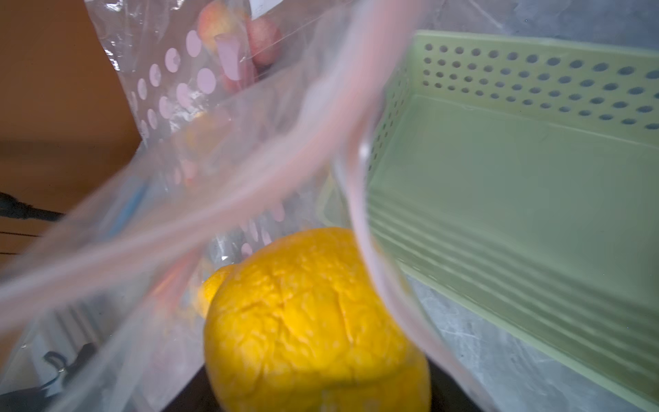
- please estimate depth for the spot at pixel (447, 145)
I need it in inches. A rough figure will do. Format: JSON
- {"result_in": 11}
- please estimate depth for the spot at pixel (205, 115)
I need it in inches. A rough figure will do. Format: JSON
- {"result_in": 12}
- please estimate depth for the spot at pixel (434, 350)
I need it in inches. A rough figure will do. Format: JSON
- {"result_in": 3}
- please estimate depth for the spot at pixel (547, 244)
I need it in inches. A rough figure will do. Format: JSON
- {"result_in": 9}
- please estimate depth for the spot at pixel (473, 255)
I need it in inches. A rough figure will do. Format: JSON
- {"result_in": 9}
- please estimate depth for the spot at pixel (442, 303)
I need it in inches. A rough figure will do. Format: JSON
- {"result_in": 9}
